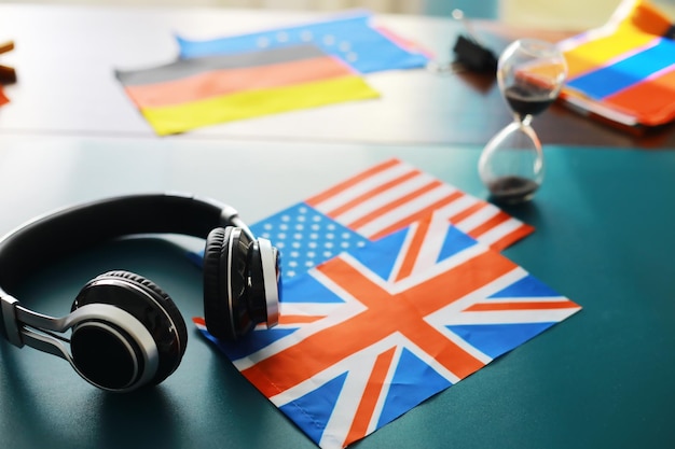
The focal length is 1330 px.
Not the pixel distance, the real one: how far is the hourglass located at (526, 101) from the headphone ear cup located at (146, 314)? (Unit: centimeters) Reply in plain English.
Close to 34.0 centimeters.
What's the spatial distance between the german flag located at (240, 87) and the point at (101, 66)? (Unit: centimeters) Reply in plain English.
Roughly 12.4 centimeters in a straight line.
how far between the point at (93, 22) and the point at (267, 226)
(Unit: centimeters) Reply in plain English.
They're about 38.0 centimeters apart.
Need depth of the headphone ear cup located at (146, 314) from the camera. (Unit: centimeters) Reply in plain English.
76.4 centimeters or so.
What distance is the hourglass located at (526, 101) from the camera at? (Unit: centimeters) Reply in plain English.
It's roughly 95.2 centimeters from the lens.
I'd like the distance from the camera to the german flag located at (240, 87). (Unit: centimeters) Reply in plain English.
Looks like 111.8 centimeters.
Say the depth of the point at (93, 22). (Unit: centimeters) Reply in plain English.
I'd say 121.9 centimeters.
How far away from the viewer does the point at (25, 128) sit? (Unit: centimeters) Reply in plain English.
It's 103.9 centimeters away.
